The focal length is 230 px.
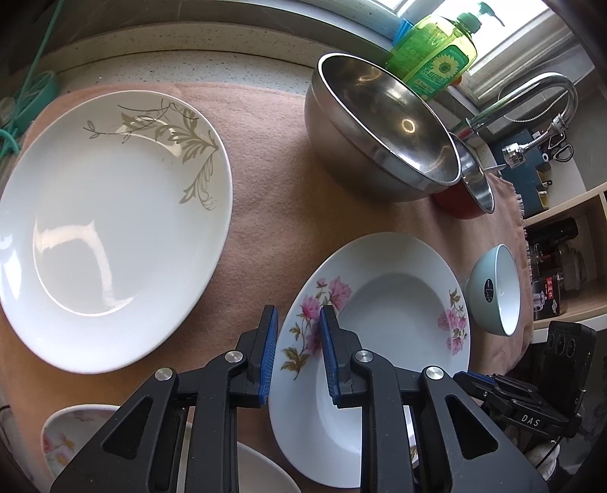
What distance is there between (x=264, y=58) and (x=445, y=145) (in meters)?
0.256

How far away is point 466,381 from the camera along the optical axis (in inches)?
5.81

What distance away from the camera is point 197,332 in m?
0.110

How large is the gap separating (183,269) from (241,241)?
0.129 feet

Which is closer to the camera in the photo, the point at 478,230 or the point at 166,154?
the point at 166,154

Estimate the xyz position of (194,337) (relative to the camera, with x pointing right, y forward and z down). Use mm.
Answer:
(-55, 109, 45)

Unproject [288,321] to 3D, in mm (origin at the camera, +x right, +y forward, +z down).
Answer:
(-5, 114, 35)

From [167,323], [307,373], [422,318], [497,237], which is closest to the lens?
[167,323]

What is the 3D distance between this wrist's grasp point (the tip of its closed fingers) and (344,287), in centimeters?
3.2

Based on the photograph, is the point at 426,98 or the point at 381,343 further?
the point at 426,98

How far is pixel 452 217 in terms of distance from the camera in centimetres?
23.2

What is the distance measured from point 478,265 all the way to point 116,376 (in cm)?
31.0

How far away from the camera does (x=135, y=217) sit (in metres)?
0.110

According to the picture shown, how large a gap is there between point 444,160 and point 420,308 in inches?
5.00

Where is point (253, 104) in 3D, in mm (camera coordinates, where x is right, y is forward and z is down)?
(-38, 165, -122)

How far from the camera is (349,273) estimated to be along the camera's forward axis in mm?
142

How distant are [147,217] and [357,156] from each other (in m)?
0.125

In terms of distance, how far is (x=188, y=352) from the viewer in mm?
106

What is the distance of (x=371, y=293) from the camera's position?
156 mm

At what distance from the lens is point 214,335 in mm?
113

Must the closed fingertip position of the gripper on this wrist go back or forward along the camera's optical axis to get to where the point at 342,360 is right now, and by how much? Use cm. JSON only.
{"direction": "back", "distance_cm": 4.9}

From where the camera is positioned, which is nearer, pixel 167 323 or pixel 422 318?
pixel 167 323

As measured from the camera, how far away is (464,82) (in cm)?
37.6

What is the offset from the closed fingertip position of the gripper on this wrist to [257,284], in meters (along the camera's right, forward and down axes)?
(-0.023, -0.003, -0.016)

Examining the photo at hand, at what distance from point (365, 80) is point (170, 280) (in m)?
0.205

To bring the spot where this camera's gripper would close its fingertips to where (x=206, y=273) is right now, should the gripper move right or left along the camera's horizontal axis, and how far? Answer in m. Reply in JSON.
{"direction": "left", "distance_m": 0.040}

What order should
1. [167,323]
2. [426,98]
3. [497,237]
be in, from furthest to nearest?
1. [497,237]
2. [426,98]
3. [167,323]
